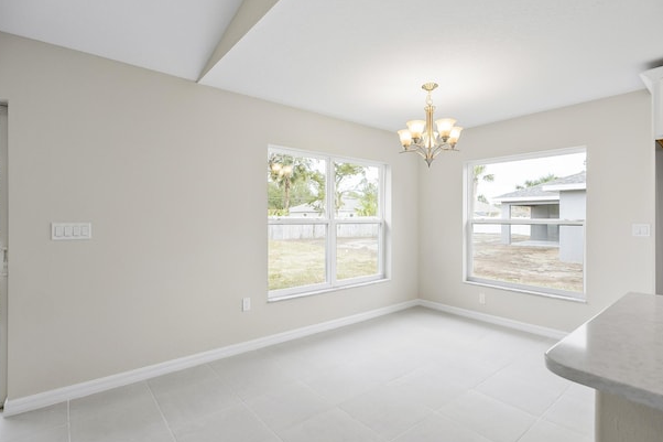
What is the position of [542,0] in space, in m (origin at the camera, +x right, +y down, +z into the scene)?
(1.16, -1.21, 1.87)

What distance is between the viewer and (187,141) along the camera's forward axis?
9.83 feet

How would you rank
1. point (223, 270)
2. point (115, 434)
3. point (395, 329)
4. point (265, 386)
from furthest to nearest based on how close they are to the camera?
point (395, 329), point (223, 270), point (265, 386), point (115, 434)

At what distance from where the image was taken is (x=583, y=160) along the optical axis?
3.57 m

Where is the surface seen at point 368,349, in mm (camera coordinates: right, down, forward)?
(362, 1263, 3323)

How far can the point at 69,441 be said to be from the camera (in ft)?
6.57

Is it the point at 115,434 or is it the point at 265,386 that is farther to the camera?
the point at 265,386

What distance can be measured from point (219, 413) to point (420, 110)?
3353 millimetres

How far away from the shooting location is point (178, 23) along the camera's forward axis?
7.88 feet

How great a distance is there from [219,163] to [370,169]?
6.89 ft

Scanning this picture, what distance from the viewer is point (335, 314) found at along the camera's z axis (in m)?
4.04

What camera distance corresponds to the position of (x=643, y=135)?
311 centimetres

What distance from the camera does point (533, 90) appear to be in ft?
10.3

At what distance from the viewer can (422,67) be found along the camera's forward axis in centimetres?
269

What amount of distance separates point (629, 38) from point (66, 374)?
4.50m

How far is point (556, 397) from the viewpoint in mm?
2423

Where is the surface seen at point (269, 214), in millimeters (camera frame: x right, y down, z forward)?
(-656, -68, 3609)

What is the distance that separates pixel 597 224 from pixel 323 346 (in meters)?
3.03

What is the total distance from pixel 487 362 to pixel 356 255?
6.35ft

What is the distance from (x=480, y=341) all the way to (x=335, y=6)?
3.32 metres

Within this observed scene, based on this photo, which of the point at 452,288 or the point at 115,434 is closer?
the point at 115,434

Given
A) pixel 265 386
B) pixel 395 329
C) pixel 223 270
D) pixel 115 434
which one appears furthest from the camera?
pixel 395 329

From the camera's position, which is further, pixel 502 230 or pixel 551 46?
pixel 502 230
